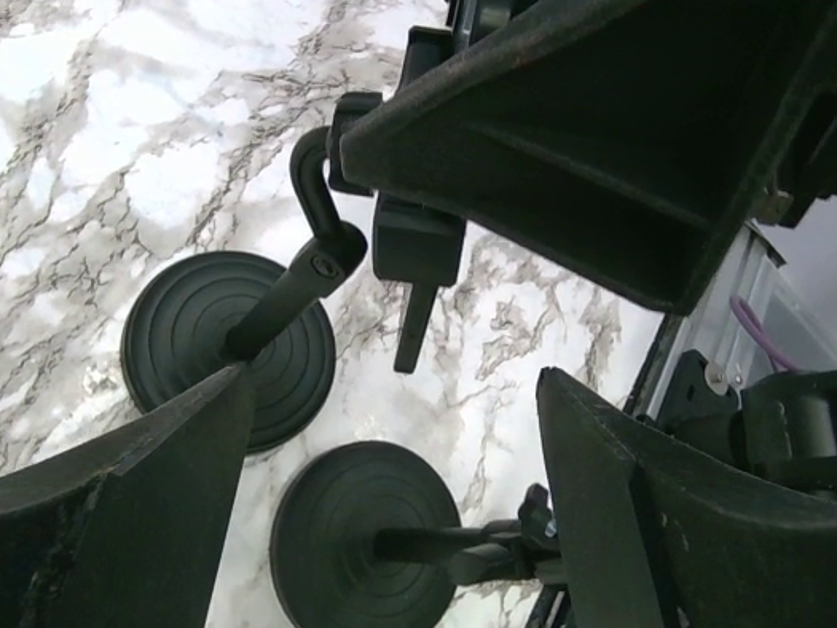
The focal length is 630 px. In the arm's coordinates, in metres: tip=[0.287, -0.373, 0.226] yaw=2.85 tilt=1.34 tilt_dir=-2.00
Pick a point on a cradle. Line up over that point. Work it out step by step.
Cradle: pixel (413, 241)
Going straight down, the gripper lands at: (202, 491)
Offset right in the image: about -0.001 m
Offset up in the image: about 0.034 m
Image right, in the arm's axes = (cos(yaw), sin(yaw)) = (cos(2.85), sin(2.85)) = (-0.958, 0.287)
Image up, in the arm's axes = (-sin(yaw), cos(yaw)) = (-0.287, -0.958)
Move = offset right * image right + offset up * image up = -0.001 * (-0.958, 0.287) + 0.034 * (-0.287, -0.958) = (-0.009, -0.033) m
Goal = tip + move = (0.287, -0.373) + (-0.009, -0.033) = (0.278, -0.406) m
Length of the move = sqrt((-0.009)^2 + (-0.033)^2) = 0.034 m
Lined up already (within 0.02 m)? 0.034 >= 0.02, so no
